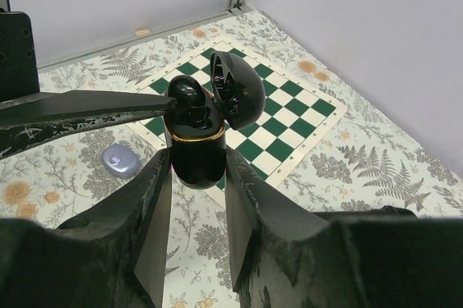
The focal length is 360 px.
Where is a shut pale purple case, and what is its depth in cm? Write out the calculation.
Pixel: (126, 158)
Edges: (110, 172), (132, 150)
Apparent size = √((132 - 110)² + (172 - 150)²) = 31 px
Physical size ≈ 4.9 cm
Distance from the camera = focal length × physical size / apparent size = 360 × 4.9 / 31 = 56.9 cm
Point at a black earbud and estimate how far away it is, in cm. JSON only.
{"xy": [187, 91], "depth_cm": 14.7}
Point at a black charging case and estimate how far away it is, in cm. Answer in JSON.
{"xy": [197, 148], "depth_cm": 13.2}
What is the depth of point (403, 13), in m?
0.589
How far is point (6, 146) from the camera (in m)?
0.125
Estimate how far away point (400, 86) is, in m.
0.644
